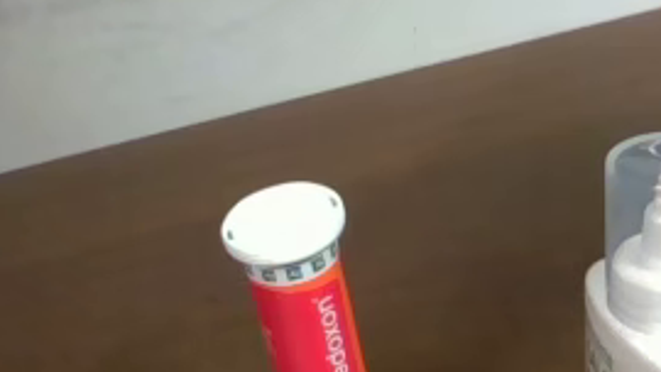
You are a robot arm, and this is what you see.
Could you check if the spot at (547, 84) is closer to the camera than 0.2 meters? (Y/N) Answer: N.
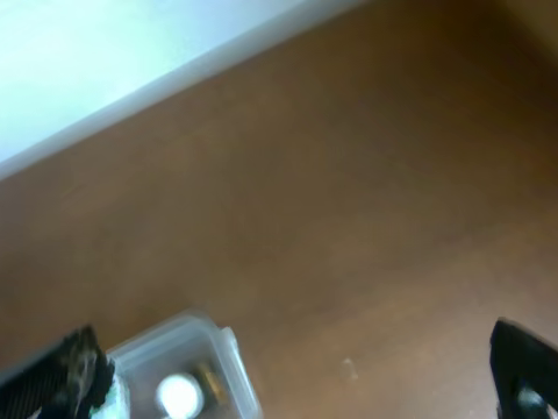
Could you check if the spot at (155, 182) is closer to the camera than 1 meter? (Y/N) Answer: Y.
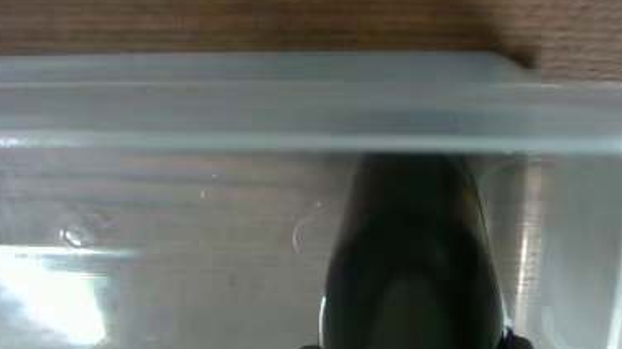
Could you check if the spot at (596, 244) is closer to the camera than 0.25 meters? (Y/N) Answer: Y.
